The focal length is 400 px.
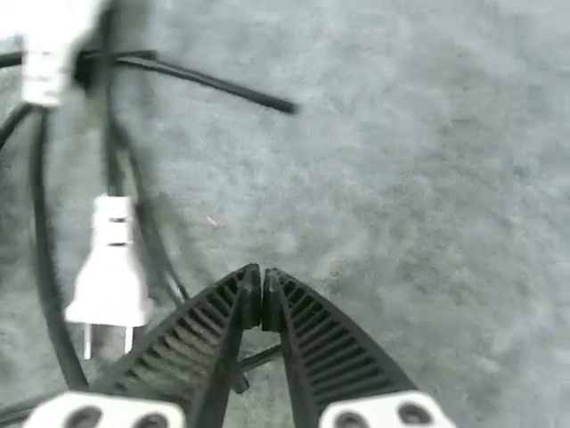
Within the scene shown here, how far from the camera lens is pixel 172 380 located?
8.2cm

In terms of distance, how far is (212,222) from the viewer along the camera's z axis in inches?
5.42

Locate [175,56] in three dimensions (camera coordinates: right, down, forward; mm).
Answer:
(-42, -56, 142)

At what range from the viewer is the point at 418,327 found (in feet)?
0.456

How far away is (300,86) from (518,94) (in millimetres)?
81

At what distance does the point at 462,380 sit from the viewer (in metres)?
0.138

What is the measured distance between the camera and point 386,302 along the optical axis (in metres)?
0.139

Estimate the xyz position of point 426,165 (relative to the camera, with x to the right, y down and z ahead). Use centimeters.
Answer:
(4.8, -1.8, 14.5)

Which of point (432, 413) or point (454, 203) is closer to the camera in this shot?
point (432, 413)

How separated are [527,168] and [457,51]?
50 mm

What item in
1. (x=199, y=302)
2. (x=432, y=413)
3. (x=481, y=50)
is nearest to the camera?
(x=432, y=413)

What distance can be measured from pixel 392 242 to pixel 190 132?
81 millimetres

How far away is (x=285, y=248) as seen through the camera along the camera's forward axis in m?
0.138

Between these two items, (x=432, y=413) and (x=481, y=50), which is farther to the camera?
(x=481, y=50)

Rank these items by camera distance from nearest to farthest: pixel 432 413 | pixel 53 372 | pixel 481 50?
pixel 432 413, pixel 53 372, pixel 481 50

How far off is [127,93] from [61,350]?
0.289 ft

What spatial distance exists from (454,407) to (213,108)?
132mm

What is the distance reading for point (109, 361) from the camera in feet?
0.430

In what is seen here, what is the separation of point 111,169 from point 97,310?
0.152 feet

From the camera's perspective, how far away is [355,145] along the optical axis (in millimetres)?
144

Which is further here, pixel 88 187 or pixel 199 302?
pixel 88 187

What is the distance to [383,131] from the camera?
0.475 feet

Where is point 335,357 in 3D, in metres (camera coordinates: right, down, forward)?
(0.009, 0.032, 0.090)
